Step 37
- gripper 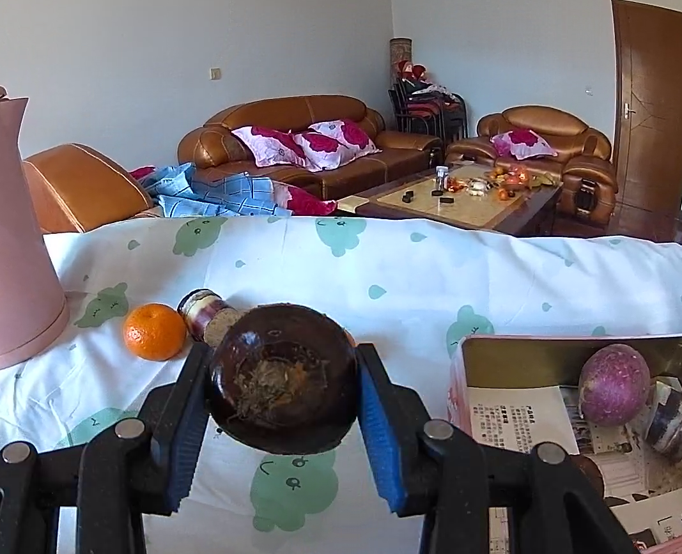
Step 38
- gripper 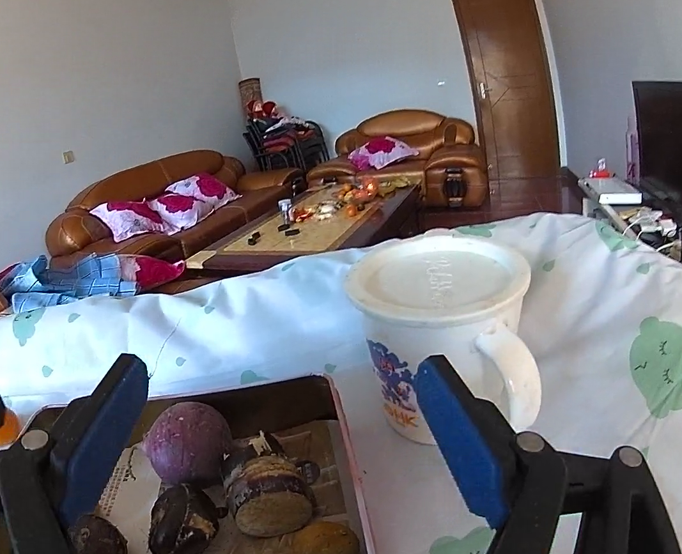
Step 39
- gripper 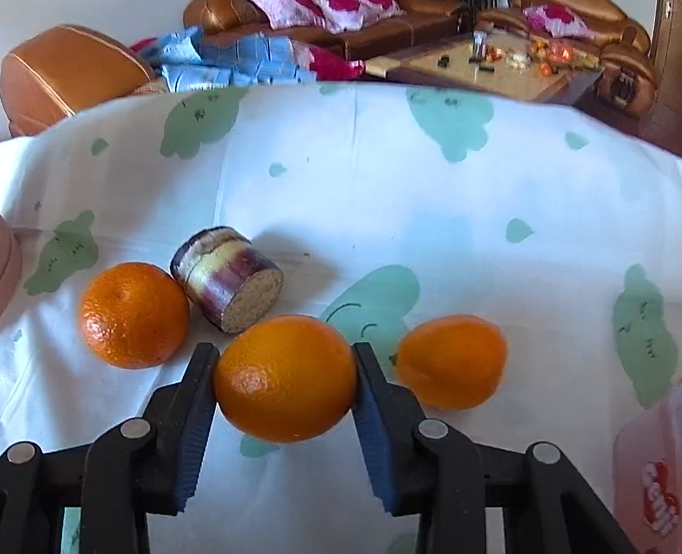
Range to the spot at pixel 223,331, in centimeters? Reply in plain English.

Its depth is about 16.7 cm.

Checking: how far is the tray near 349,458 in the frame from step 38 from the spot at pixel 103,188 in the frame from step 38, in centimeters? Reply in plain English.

About 288.7 cm, straight-line.

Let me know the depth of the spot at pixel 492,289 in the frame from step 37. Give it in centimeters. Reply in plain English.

Estimated at 30.1 cm.

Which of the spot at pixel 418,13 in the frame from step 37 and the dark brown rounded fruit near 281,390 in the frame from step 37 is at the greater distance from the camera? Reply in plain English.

The spot at pixel 418,13 in the frame from step 37 sits farther back.

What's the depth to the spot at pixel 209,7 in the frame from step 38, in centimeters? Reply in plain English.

That's 358.8 cm.

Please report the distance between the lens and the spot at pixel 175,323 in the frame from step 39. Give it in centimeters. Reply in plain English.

15.3 cm from the camera.

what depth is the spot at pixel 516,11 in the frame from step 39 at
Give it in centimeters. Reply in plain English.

The camera is 248.5 cm from the spot at pixel 516,11 in the frame from step 39.

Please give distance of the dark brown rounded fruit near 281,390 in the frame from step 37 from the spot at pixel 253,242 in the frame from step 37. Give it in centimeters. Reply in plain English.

I'd say 25.8 cm.

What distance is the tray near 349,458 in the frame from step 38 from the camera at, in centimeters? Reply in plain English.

Close to 15.5 cm.

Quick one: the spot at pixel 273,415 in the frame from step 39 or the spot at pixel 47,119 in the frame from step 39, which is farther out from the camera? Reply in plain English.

The spot at pixel 47,119 in the frame from step 39 is more distant.

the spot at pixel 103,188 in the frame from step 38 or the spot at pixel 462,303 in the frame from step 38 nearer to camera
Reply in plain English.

The spot at pixel 462,303 in the frame from step 38 is closest.

